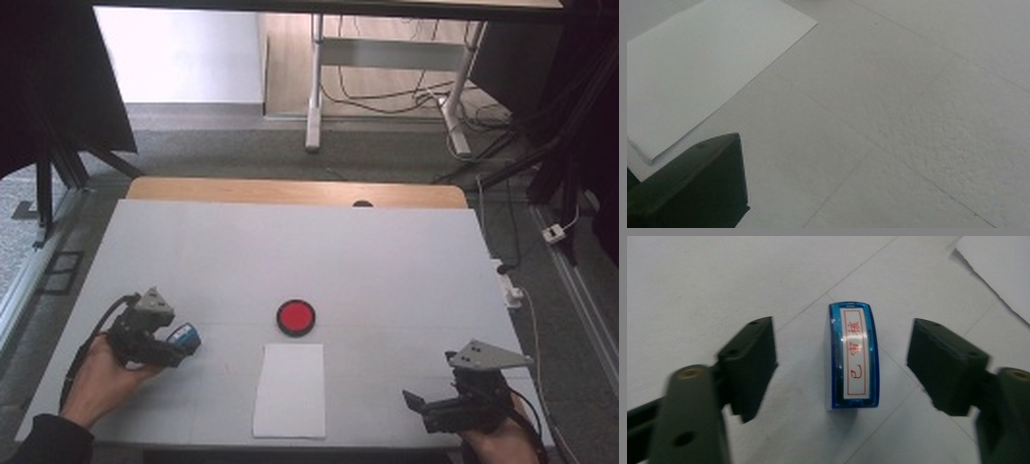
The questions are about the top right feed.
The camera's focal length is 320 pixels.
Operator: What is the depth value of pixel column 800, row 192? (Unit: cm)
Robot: 18.6
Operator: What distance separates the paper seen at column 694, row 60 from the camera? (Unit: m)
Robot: 0.257
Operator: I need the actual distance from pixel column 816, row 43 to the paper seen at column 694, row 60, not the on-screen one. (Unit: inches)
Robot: 3.7
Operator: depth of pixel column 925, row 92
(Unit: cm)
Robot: 20.7
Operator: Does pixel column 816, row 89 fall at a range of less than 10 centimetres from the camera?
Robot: No
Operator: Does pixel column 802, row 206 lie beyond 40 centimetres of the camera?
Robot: No
